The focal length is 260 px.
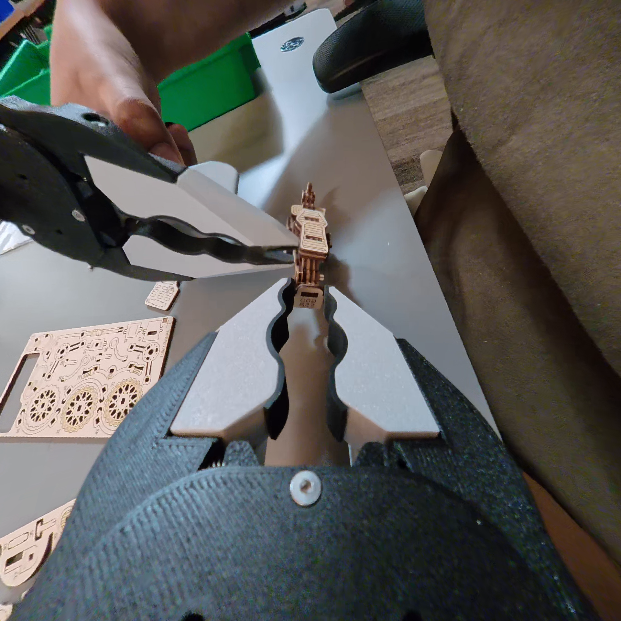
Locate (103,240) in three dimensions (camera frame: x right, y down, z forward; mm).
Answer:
(-119, -40, 150)

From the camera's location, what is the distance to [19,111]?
104mm

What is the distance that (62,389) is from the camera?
0.701 feet

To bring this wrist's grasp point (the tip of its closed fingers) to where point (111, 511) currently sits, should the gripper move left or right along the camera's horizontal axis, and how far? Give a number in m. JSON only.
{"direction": "left", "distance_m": 0.038}

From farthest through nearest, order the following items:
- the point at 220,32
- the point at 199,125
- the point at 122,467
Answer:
1. the point at 199,125
2. the point at 220,32
3. the point at 122,467

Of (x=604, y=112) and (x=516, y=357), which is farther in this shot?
(x=516, y=357)

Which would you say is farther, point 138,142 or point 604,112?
point 138,142

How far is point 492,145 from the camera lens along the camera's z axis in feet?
0.353

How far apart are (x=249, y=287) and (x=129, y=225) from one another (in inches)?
3.38

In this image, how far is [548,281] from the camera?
0.419 ft

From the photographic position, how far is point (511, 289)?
143 millimetres

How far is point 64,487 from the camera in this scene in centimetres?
17.9

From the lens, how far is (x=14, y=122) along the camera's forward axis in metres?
0.108

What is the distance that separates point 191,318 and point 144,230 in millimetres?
84

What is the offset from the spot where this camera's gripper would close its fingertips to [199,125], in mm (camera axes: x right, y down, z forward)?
(-145, -227, 187)

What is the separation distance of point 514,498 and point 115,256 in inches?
8.02

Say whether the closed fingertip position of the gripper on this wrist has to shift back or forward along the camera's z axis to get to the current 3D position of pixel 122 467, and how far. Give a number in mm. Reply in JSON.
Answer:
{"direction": "back", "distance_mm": 96}

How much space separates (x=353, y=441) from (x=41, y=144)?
17.4 cm

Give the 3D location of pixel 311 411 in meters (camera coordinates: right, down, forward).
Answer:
(0.001, 0.061, 0.156)

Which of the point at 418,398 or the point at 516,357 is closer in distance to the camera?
the point at 418,398

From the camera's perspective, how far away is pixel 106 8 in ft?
0.510

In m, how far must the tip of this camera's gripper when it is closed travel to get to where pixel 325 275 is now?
0.044

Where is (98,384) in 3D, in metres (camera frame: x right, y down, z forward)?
(-0.168, 0.059, 0.206)

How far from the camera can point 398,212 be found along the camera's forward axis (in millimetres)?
199

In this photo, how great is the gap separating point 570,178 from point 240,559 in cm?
13.3

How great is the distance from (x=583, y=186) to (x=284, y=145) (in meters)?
0.261

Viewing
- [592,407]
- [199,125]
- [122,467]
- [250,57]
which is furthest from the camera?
[199,125]
